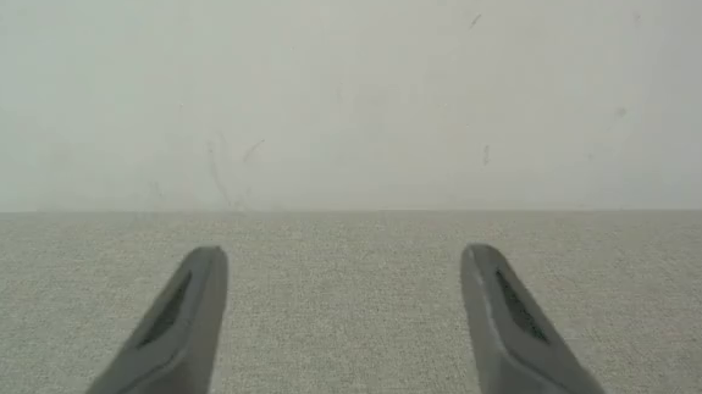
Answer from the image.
<question>Depth-wise, which is further back, point (154, 388) or point (197, 84)?</question>
<answer>point (197, 84)</answer>
<question>Estimate the distance between the camera and point (278, 48). Measure in mm. Roughly is fine. Spell it out.</question>
<answer>five hundred thirty-one millimetres</answer>
<question>In this picture, how far from the camera is point (151, 375), in mm? Roughly is fine. Spell it out.</question>
<answer>seventy-nine millimetres</answer>
<question>From where this photo was taken, how far away is point (258, 248), in mm? Roughly is fine. Spell it out.</question>
<answer>four hundred millimetres</answer>
